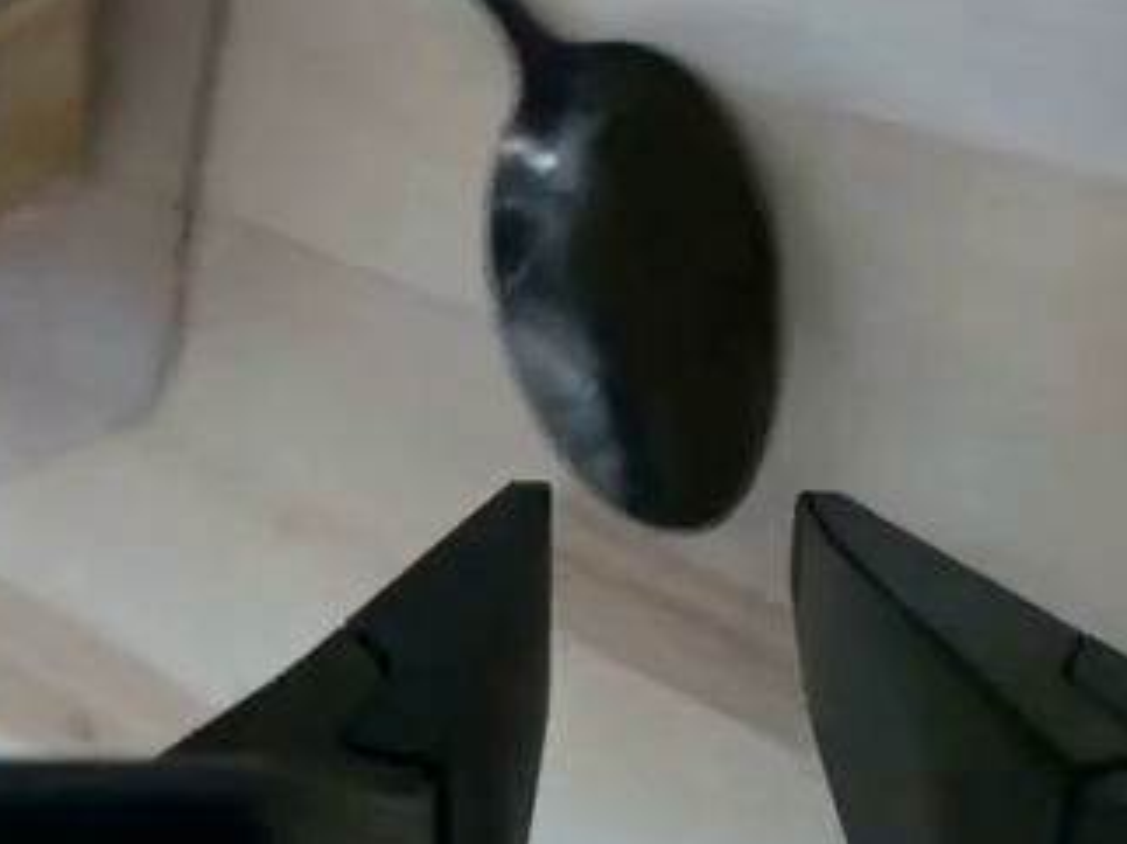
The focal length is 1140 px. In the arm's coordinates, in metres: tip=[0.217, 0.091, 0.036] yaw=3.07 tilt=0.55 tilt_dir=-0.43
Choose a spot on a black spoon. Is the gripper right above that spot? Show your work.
Black spoon: pixel (635, 334)
Going straight down, the gripper lands at: (835, 424)
Error right in the image ≈ -0.018 m
Error up in the image ≈ 0.014 m
Image right, in the arm's axes = (cos(yaw), sin(yaw)) = (cos(3.07), sin(3.07)) = (-0.997, 0.072)
Image up, in the arm's axes = (-sin(yaw), cos(yaw)) = (-0.072, -0.997)
Move = error right × image right + error up × image up = -0.018 × (-0.997, 0.072) + 0.014 × (-0.072, -0.997) = (0.017, -0.015) m
New position = tip + move = (0.217, 0.091) + (0.017, -0.015) = (0.234, 0.076) m
Length of the move = √(0.017² + (-0.015)²) = 0.023 m
Lined up (within 0.02 m)? 0.023 ≥ 0.02, so no
